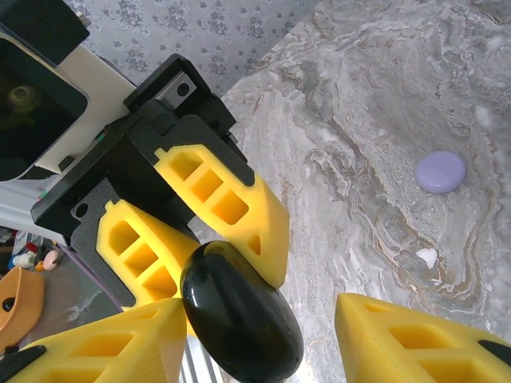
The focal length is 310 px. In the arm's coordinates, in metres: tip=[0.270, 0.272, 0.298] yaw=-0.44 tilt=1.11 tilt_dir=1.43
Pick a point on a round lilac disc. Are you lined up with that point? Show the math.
Round lilac disc: pixel (441, 171)
Where the gripper would land if lowered straight down: (260, 309)
Error right in the image ≈ 0.081 m
Error up in the image ≈ 0.181 m
Image right, in the arm's axes = (cos(yaw), sin(yaw)) = (cos(-0.44), sin(-0.44)) = (0.905, -0.426)
Image up, in the arm's axes = (-sin(yaw), cos(yaw)) = (0.426, 0.905)
Move = error right * image right + error up * image up = 0.081 * (0.905, -0.426) + 0.181 * (0.426, 0.905) = (0.150, 0.129) m
Target = tip + move = (0.270, 0.272) + (0.150, 0.129) = (0.420, 0.401) m
Length of the move = sqrt(0.150^2 + 0.129^2) = 0.198 m
Lined up (within 0.02 m)? 0.198 >= 0.02, so no
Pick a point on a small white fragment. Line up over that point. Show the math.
Small white fragment: pixel (428, 257)
Where the gripper would land if lowered straight down: (260, 309)
Error right in the image ≈ 0.041 m
Error up in the image ≈ 0.099 m
Image right, in the arm's axes = (cos(yaw), sin(yaw)) = (cos(-0.44), sin(-0.44)) = (0.905, -0.426)
Image up, in the arm's axes = (-sin(yaw), cos(yaw)) = (0.426, 0.905)
Move = error right * image right + error up * image up = 0.041 * (0.905, -0.426) + 0.099 * (0.426, 0.905) = (0.079, 0.072) m
Target = tip + move = (0.270, 0.272) + (0.079, 0.072) = (0.349, 0.344) m
Length of the move = sqrt(0.079^2 + 0.072^2) = 0.107 m
Lined up to begin with (within 0.02 m)? 0.107 >= 0.02, so no
